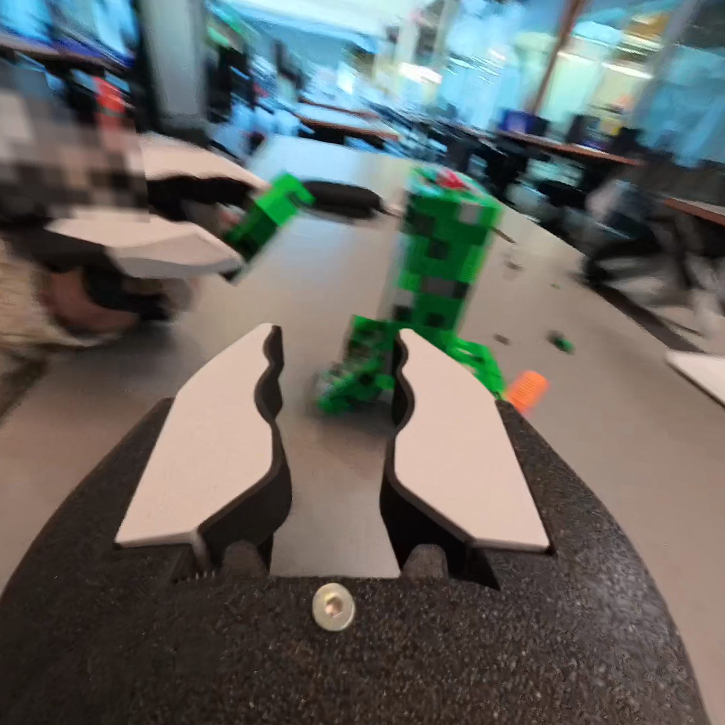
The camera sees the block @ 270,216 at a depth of one hundred forty-two millimetres.
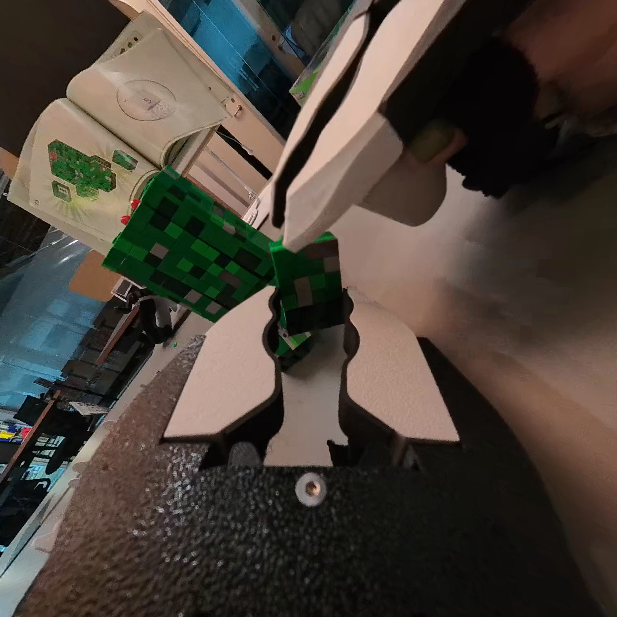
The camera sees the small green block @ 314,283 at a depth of one hundred thirty-two millimetres.
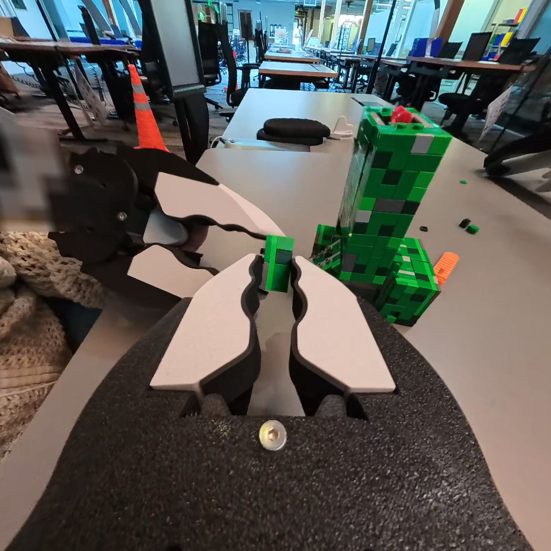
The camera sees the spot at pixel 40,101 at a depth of three thousand six hundred fifty-nine millimetres.
